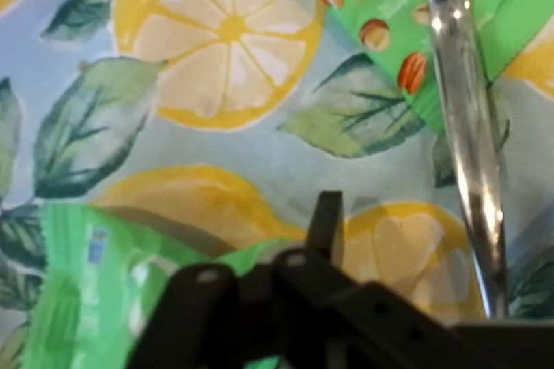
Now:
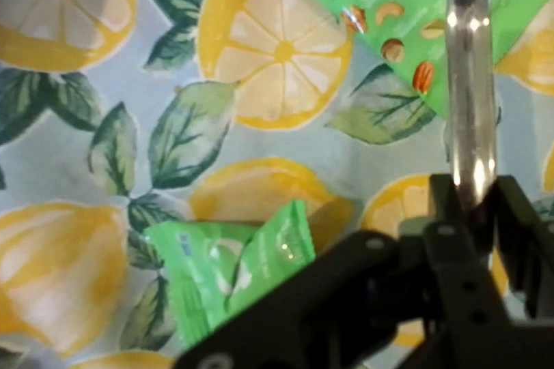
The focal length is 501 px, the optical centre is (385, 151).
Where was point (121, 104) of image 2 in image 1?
[5, 81]
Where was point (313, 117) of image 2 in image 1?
[262, 116]
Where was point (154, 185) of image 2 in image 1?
[36, 193]
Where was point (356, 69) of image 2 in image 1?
[324, 58]
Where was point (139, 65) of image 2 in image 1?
[37, 32]
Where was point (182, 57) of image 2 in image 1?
[93, 25]
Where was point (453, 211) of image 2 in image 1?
on the gripper
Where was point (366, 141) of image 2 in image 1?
[330, 152]
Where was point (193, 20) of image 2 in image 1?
out of view
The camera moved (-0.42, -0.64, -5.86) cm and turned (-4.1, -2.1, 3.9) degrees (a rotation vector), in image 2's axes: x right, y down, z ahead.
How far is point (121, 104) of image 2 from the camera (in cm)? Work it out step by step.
In image 1: (5, 81)
Lens distortion: small
Without the rotation = (5, 81) rotated by (4.1, 2.1, -3.9) degrees = (24, 72)
Shift in x = 24 - 121 = -97 px
Pixels from centre = 24 - 385 = -361 px
Depth = (focal length * move right - pixels from centre * move ahead) / shift = (501 * (-0.42) - (-361) * (-5.86)) / (-97) = (-210.42 - 2115.46) / (-97) = -2325.88 / (-97) = 24.0 cm
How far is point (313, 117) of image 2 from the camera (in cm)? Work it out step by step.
In image 1: (262, 116)
Lens distortion: small
Without the rotation = (262, 116) rotated by (4.1, 2.1, -3.9) degrees = (277, 88)
Shift in x = 277 - 313 = -36 px
Pixels from centre = 277 - 385 = -108 px
Depth = (focal length * move right - pixels from centre * move ahead) / shift = (501 * (-0.42) - (-108) * (-5.86)) / (-36) = (-210.42 - 632.88) / (-36) = -843.3 / (-36) = 23.4 cm
